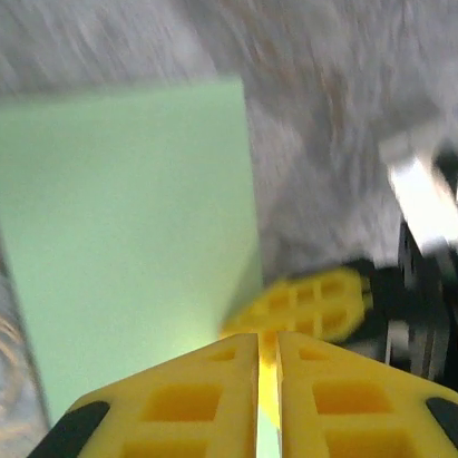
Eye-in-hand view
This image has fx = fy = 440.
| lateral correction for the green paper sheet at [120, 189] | 0.048 m to the left. |
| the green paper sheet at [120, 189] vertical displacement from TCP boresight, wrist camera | 0.010 m up. |
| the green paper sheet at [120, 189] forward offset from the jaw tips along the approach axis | 0.061 m. |
